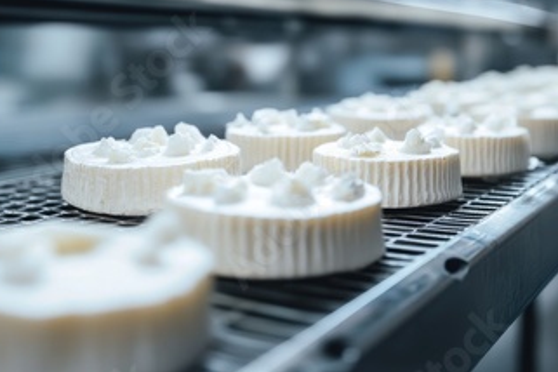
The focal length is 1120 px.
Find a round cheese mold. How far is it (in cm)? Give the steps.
Location: (280, 219)
Opposite edges: (167, 207), (381, 230)
Size in the image = √((381 − 167)² + (230 − 207)²) = 215 px
Real size ≈ 11.0 cm
Distance = focal length × real size ÷ size in the image = 1120 × 11.0 ÷ 215 = 57.3 cm
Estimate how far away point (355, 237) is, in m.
0.582
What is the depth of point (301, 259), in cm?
56.8
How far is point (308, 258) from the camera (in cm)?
56.9
